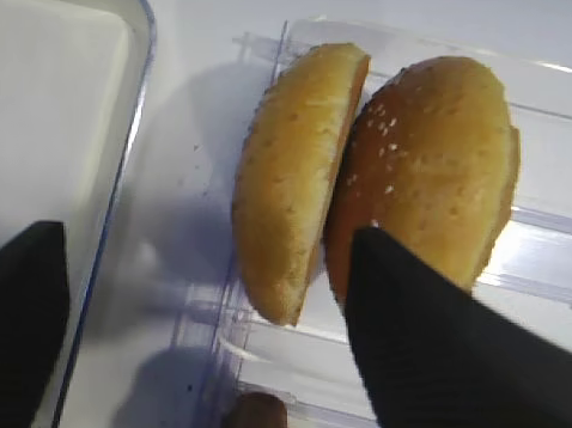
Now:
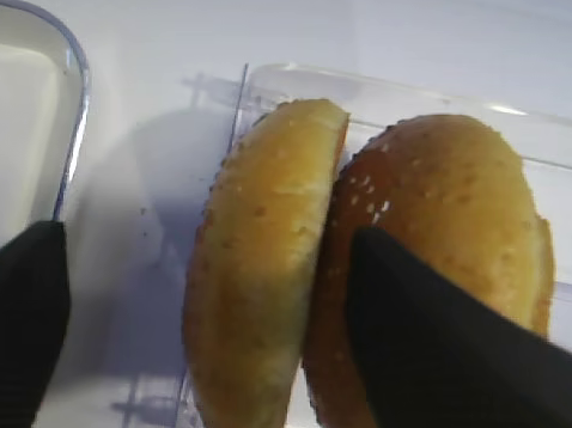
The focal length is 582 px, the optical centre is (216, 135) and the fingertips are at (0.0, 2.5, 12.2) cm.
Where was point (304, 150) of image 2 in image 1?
[329, 74]
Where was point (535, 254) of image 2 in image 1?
[506, 152]
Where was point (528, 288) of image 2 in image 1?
[498, 176]
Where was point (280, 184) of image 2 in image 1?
[309, 98]
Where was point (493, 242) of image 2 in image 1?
[472, 142]
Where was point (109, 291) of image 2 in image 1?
[168, 215]
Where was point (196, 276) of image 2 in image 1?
[243, 171]
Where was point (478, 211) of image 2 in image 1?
[463, 120]
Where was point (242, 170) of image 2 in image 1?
[279, 92]
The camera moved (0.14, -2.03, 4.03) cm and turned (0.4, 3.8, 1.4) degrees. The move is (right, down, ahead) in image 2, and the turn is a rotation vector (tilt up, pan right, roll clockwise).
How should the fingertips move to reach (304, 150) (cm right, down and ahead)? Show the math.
Same point in image 1: (329, 74)
Lens distortion: small
Corrected for the turn = (329, 74) rotated by (-0.4, -3.8, -1.4) degrees = (288, 76)
Parallax in y = 76 - 150 = -74 px
Pixels from centre = 76 - 135 = -59 px
Depth = (focal length * move down - pixels from centre * move ahead) / parallax = (582 * (-2.03) - (-59) * 4.03) / (-74) = (-1181.46 - (-237.77)) / (-74) = -943.69 / (-74) = 12.8 cm
Right of the camera = (x - centre x) * depth / focal length = (304 - 216) * 12.8 / 582 = 1.9 cm
Down from the camera = (y - centre y) * depth / focal length = (150 - 135) * 12.8 / 582 = 0.3 cm
Offset = (right, down, depth) - fingertips = (1.9, 0.3, 12.8) - (0.0, 2.5, 12.2) = (1.9, -2.2, 0.6) cm
Between the fingers? no
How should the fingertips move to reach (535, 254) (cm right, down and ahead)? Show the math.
Same point in image 1: (506, 152)
Lens distortion: small
Corrected for the turn = (506, 152) rotated by (-0.4, -3.8, -1.4) degrees = (460, 149)
Parallax in y = 149 - 254 = -105 px
Pixels from centre = 149 - 135 = 14 px
Depth = (focal length * move down - pixels from centre * move ahead) / parallax = (582 * (-2.03) - 14 * 4.03) / (-105) = (-1181.46 - 56.42) / (-105) = -1237.88 / (-105) = 11.8 cm
Right of the camera = (x - centre x) * depth / focal length = (535 - 216) * 11.8 / 582 = 6.5 cm
Down from the camera = (y - centre y) * depth / focal length = (254 - 135) * 11.8 / 582 = 2.4 cm
Offset = (right, down, depth) - fingertips = (6.5, 2.4, 11.8) - (0.0, 2.5, 12.2) = (6.5, -0.1, -0.4) cm
Between the fingers? no
